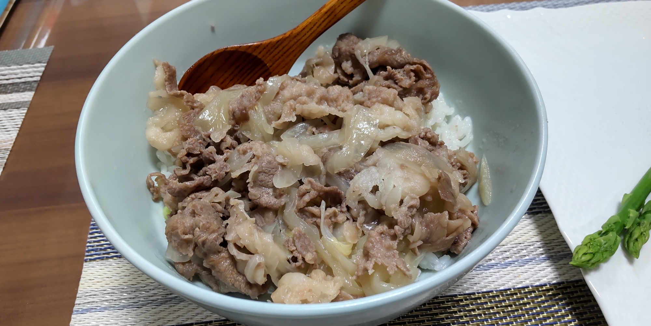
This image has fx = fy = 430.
What's the distance to the sliced onion at <416, 157> from the camera position, in inches? Round it.
Answer: 6 inches
Tell me the distance from the camera to the thin sliced beef at <385, 69>. [inches] Round it.
Answer: 7 inches
Now find how far the thin sliced beef at <385, 69> is from the sliced onion at <416, 157>. [inches] Round it.
Answer: 2 inches
Please estimate how far the point at <128, 63> lies from the point at <600, 243>. [inches] Round it.
Answer: 7 inches
distance from the point at <442, 250> to the point at <148, 79>, in inches? Round it.
Answer: 5 inches
Does the gap between the lens and the point at <442, 250> exceed 3.4 inches? Yes or no?
Answer: Yes
